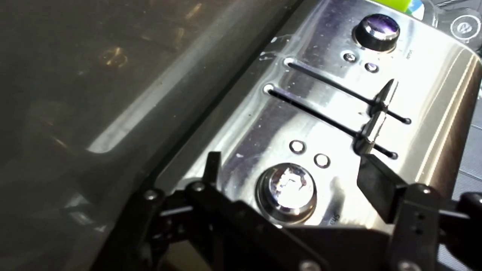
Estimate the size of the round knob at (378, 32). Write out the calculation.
Physical size ~ 3.5 cm
Opposite edges: (357, 25), (397, 38)
Apparent size = sqrt((397 - 357)**2 + (38 - 25)**2) = 42 px
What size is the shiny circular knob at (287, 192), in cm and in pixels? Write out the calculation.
Physical size ~ 3.8 cm
Opposite edges: (256, 192), (315, 192)
Apparent size = 315 - 256 = 59 px
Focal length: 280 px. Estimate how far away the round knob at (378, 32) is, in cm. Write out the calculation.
Depth = focal length * physical size / apparent size = 280 * 3.5 / 42 = 23.3 cm
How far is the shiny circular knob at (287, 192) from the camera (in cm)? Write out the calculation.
Depth = focal length * physical size / apparent size = 280 * 3.8 / 59 = 18.0 cm
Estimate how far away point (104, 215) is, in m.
0.196
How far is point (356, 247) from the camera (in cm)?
8.6
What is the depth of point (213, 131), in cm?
21.0
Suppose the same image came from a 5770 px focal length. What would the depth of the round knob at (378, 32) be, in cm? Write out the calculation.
Depth = focal length * physical size / apparent size = 5770 * 3.5 / 42 = 480.8 cm
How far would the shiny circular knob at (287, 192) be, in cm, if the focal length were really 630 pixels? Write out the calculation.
Depth = focal length * physical size / apparent size = 630 * 3.8 / 59 = 40.6 cm
